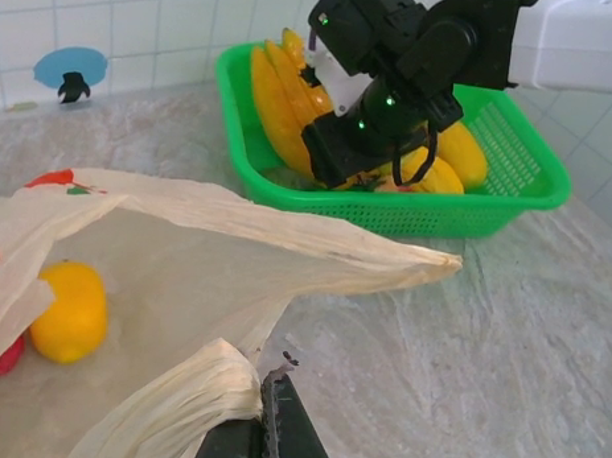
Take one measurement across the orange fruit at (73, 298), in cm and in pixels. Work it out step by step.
Actual size ≈ 8.1 cm
Edge pixels: (61, 363), (81, 262)
Size in the image = √((81 - 61)² + (363 - 262)²) = 103 px
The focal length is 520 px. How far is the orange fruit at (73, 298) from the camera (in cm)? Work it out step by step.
Depth = focal length × actual size / size in the image = 520 × 8.1 / 103 = 40.9 cm
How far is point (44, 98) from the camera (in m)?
0.656
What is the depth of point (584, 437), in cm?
46.3
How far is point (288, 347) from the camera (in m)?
0.469
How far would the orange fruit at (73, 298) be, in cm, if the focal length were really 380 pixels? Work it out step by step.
Depth = focal length × actual size / size in the image = 380 × 8.1 / 103 = 29.9 cm
